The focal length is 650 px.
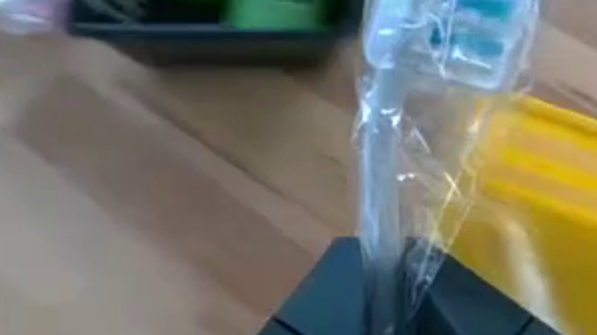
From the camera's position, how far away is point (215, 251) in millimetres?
263

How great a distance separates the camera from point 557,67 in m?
0.278

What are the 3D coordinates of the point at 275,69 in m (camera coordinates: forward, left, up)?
(0.287, 0.010, 0.044)

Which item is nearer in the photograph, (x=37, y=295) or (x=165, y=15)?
(x=37, y=295)

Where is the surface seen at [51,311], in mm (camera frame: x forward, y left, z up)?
(259, 96, -56)

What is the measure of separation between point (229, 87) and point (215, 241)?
0.223 feet

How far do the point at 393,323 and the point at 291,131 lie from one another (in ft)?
0.627

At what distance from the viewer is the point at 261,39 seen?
240 millimetres

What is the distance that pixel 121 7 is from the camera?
26.8 cm

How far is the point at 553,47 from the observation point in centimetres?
28.2

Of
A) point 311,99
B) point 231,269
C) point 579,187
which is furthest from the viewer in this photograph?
point 311,99

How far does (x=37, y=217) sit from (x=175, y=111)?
0.233 feet

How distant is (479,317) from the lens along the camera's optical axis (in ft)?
0.245

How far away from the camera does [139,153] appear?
278mm

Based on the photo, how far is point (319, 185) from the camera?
0.269 m

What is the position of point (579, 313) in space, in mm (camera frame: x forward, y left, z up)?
(243, -107, -55)

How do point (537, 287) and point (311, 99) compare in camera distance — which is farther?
point (311, 99)

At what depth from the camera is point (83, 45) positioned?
0.970 feet

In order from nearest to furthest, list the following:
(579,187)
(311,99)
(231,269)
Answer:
(579,187) → (231,269) → (311,99)

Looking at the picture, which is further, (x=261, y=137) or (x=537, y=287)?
(x=261, y=137)

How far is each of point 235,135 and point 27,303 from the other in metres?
0.106

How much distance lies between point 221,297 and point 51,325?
0.067m

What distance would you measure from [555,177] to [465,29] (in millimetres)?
163
